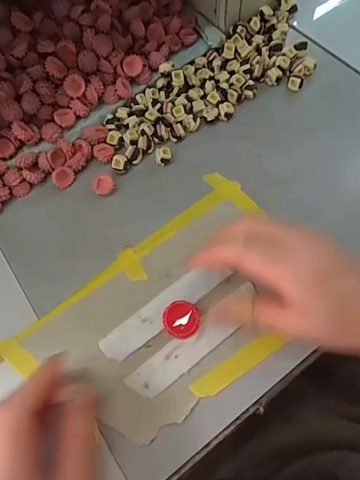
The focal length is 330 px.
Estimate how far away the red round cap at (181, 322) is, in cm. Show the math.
Edges: (181, 300), (181, 339)
True size ≈ 3.1 cm
Size in pixels = 339 - 300 = 39 px
Depth = focal length · true size / size in pixels = 330 · 3.1 / 39 = 26.2 cm
